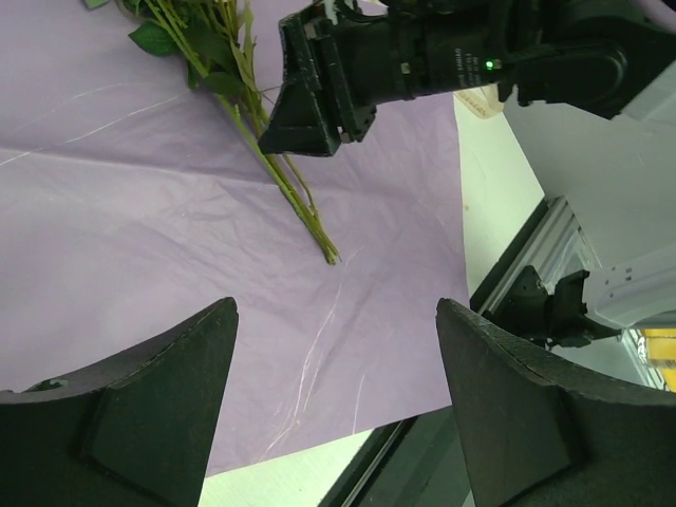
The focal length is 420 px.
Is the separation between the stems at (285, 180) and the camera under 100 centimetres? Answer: Yes
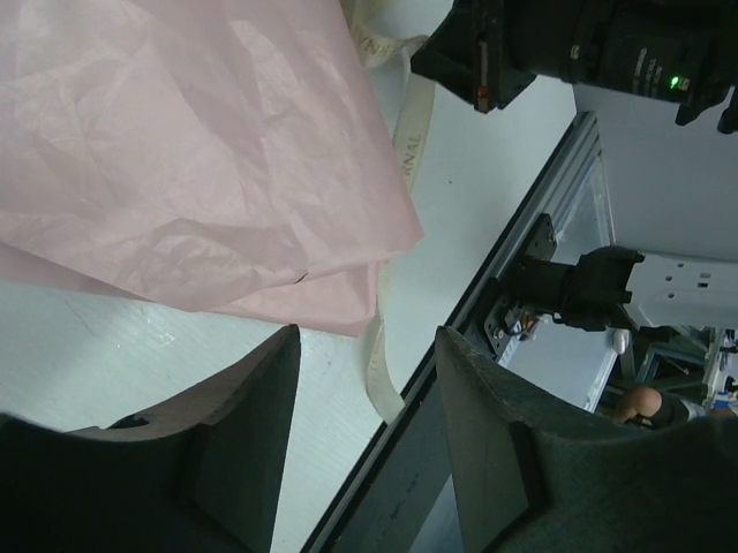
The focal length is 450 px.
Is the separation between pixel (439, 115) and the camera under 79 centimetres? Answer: Yes
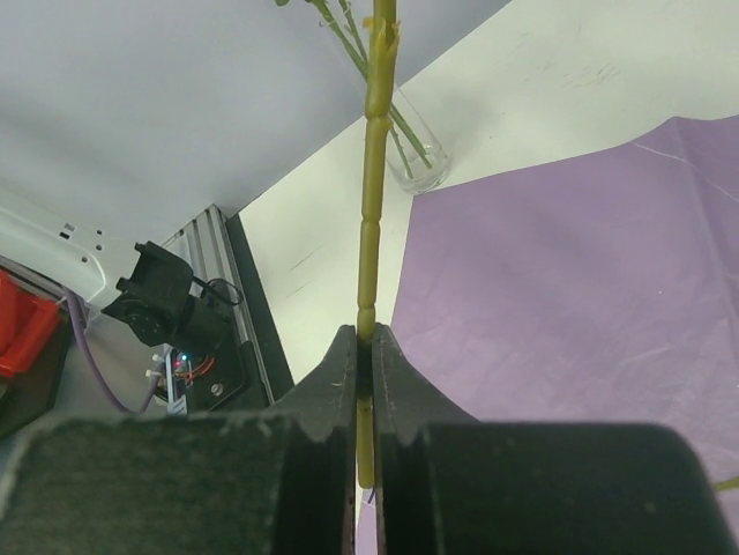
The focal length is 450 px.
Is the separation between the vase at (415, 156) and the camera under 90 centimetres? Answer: Yes
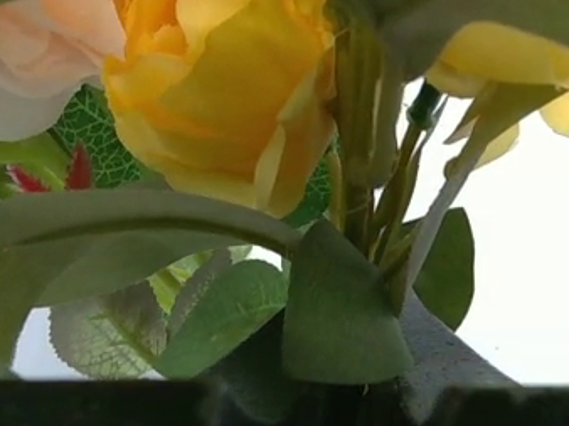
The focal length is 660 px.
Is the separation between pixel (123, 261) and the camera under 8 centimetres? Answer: No
